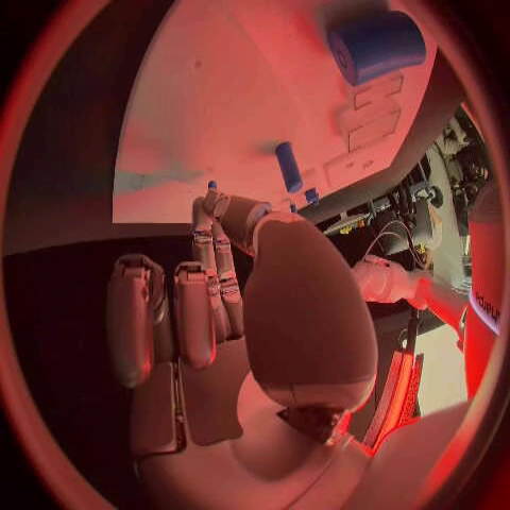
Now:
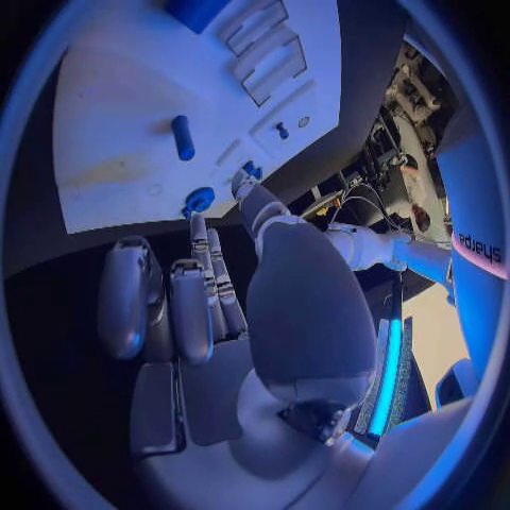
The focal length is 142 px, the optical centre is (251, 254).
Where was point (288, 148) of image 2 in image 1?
[344, 179]
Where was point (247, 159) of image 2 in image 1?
[311, 185]
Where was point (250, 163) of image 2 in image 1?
[313, 189]
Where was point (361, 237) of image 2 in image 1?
[393, 272]
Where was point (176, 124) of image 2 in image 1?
[281, 148]
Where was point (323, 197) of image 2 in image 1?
[349, 217]
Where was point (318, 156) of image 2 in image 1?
[362, 188]
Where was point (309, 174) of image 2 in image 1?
[349, 200]
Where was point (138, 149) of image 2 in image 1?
[226, 155]
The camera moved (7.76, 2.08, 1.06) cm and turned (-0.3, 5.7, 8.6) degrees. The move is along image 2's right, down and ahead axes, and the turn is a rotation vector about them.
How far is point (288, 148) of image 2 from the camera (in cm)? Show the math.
In image 1: (344, 179)
Lens distortion: too large to triangulate
Depth: about 25.7 cm
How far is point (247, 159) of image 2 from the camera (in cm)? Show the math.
In image 1: (311, 185)
Lens distortion: too large to triangulate
Depth: about 23.6 cm
